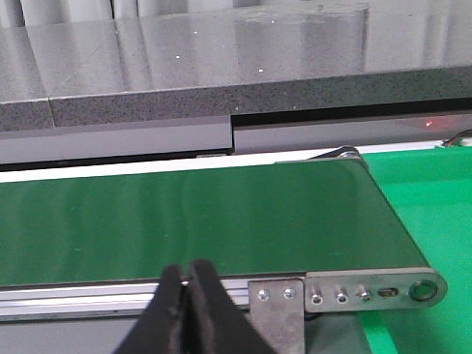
The green tray located at (433, 352) sits twenty-seven centimetres from the gripper's fingertips.
